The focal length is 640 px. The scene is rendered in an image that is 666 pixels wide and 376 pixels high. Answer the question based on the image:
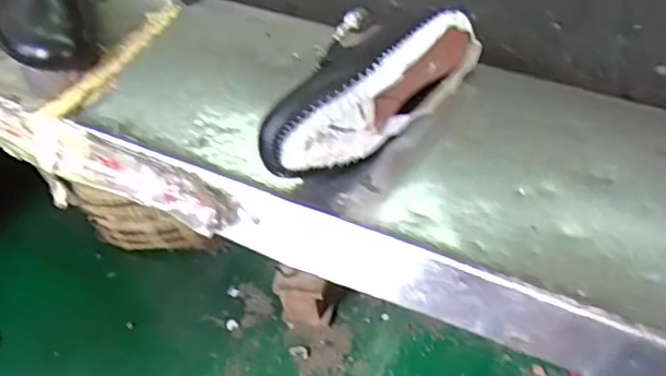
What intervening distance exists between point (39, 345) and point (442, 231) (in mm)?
1049

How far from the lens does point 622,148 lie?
0.51 meters

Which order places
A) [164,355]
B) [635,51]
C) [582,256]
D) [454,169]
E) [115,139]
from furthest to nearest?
[164,355] > [635,51] > [115,139] > [454,169] > [582,256]

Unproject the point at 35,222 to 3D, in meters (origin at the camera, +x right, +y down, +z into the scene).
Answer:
(-0.658, 0.078, 1.454)

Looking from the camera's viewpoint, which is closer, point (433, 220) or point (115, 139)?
point (433, 220)

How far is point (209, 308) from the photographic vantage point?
1277 mm

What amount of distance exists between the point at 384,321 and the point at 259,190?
0.76 meters

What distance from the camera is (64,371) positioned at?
1199mm

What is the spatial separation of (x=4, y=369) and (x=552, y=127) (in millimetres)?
1127

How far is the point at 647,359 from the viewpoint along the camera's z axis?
1.314ft

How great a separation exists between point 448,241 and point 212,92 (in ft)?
0.91

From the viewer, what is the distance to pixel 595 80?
62.8 cm

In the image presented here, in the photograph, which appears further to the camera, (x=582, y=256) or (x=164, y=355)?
(x=164, y=355)

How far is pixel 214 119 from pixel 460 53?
0.747 feet

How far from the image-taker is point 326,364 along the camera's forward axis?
1167 millimetres

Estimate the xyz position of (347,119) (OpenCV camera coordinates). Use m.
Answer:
(0.012, -0.051, 0.486)

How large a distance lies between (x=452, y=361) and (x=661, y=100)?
0.68 meters

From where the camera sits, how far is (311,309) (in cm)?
116.1

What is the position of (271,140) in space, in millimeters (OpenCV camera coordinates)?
(-44, -34, 471)

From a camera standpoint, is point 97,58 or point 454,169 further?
point 97,58

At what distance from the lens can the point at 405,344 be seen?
1.17 meters

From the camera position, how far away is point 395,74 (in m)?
0.49

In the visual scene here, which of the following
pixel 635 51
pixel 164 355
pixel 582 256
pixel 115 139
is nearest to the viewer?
pixel 582 256
